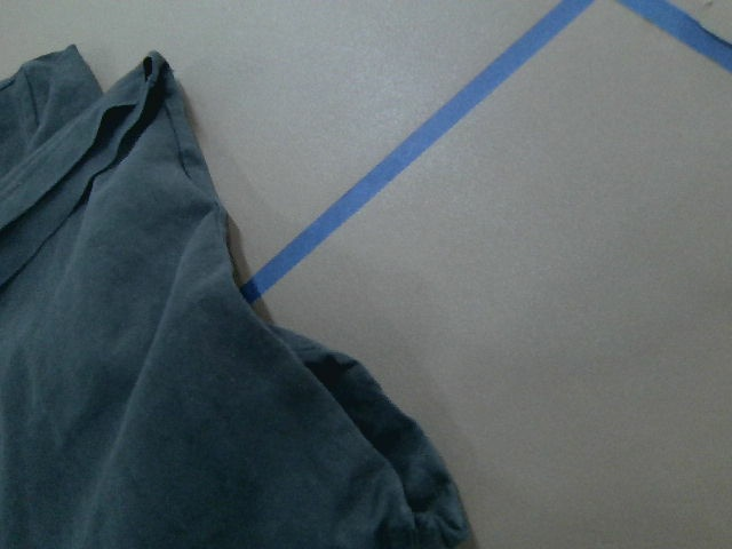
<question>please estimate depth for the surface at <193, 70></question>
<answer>275 millimeters</answer>
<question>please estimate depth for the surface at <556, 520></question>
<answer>158 millimeters</answer>
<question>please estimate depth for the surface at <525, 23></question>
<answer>214 millimeters</answer>
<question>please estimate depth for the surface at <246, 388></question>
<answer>192 millimeters</answer>
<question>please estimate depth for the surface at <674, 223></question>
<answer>172 millimeters</answer>
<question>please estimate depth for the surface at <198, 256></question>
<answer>217 millimeters</answer>
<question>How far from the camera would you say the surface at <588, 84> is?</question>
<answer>197 millimeters</answer>
